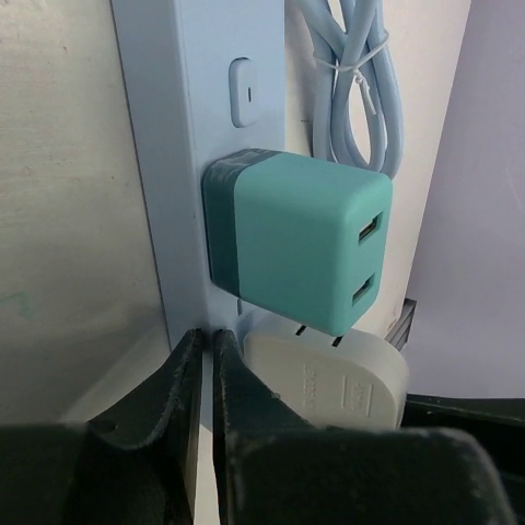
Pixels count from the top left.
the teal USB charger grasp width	5.1 cm.
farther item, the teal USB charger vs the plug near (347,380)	The plug.
